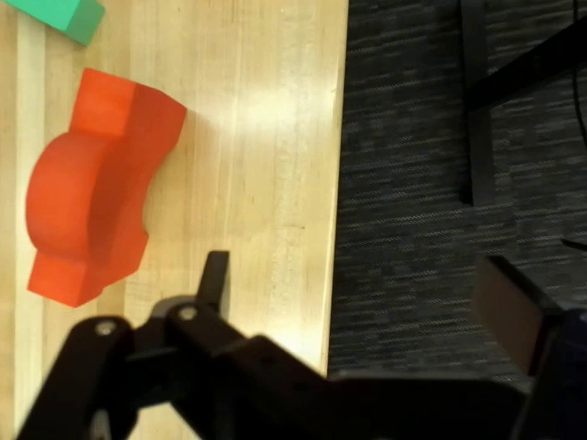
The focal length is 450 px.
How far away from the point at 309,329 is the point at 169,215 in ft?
0.519

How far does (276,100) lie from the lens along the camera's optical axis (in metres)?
0.379

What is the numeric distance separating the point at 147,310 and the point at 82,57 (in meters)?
0.231

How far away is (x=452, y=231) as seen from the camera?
1.352 meters

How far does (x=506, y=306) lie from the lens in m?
0.143

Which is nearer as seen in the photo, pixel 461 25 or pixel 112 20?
pixel 112 20

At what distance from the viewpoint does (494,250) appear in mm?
1363

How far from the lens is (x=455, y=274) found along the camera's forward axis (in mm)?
1366

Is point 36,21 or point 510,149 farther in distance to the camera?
point 510,149

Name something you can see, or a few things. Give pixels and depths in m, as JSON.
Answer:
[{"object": "half-round", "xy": [60, 192], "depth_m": 0.272}, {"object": "arch", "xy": [104, 107], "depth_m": 0.270}]

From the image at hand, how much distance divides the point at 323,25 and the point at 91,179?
0.225 metres

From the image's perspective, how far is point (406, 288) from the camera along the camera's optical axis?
137.1 cm

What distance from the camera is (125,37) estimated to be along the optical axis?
1.250ft

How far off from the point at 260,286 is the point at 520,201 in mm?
1189

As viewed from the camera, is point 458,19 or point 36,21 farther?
point 458,19

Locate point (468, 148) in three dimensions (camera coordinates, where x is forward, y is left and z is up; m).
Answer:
(1.279, -0.486, 0.199)

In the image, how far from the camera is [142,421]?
40.7 cm

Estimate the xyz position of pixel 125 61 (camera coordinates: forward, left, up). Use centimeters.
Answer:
(38.3, 14.6, 13.8)
